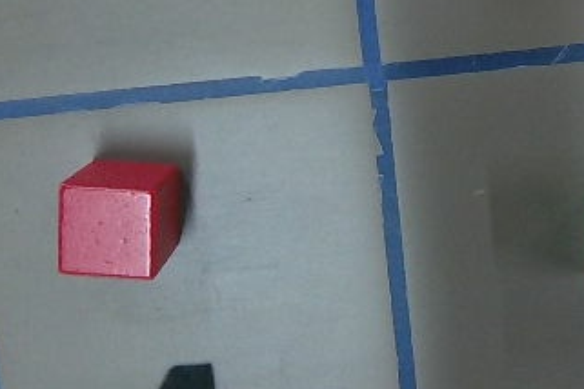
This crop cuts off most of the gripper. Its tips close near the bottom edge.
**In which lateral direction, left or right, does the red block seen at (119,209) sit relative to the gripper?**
Hmm, left.

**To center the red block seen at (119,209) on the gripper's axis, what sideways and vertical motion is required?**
Shift 0.155 metres left and 0.039 metres down.

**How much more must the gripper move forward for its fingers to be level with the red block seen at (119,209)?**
About 0.257 metres along the axis.

